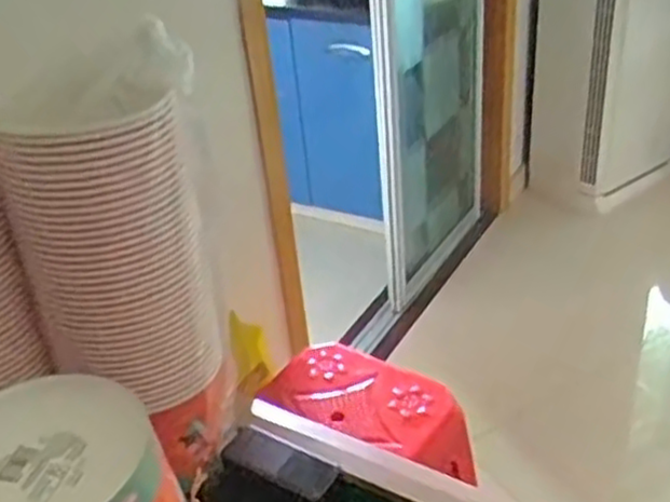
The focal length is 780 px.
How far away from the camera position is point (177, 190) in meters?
0.721

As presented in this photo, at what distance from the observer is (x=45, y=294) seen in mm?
743

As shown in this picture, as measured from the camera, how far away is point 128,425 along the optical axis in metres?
0.476

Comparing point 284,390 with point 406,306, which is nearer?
point 284,390

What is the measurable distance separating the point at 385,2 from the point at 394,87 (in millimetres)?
238

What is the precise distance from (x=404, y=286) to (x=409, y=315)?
0.137 m

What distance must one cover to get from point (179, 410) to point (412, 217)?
168.6cm

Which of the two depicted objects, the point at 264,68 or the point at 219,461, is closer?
the point at 219,461

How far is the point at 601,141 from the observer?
278.3cm

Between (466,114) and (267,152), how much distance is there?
1.325 metres

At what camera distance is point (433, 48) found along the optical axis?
2.385 meters

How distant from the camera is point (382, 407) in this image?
3.871 feet

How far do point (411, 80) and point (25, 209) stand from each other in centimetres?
174.0

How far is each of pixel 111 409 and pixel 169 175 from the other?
27.8 cm

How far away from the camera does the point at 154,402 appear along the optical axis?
0.797 metres

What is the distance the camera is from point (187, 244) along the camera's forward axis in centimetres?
74.3

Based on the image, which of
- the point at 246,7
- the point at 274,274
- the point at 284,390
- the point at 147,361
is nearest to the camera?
the point at 147,361

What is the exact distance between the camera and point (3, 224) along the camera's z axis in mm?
721

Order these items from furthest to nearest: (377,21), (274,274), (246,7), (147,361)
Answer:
(377,21)
(274,274)
(246,7)
(147,361)

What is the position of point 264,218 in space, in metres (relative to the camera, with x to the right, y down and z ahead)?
(-0.141, -0.065, 1.575)

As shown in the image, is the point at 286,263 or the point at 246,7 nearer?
the point at 246,7

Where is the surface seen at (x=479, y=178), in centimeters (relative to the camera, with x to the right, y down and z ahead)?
(51.0, -25.5, 274.3)

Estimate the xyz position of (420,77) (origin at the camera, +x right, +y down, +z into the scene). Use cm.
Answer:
(25.3, -51.6, 231.7)
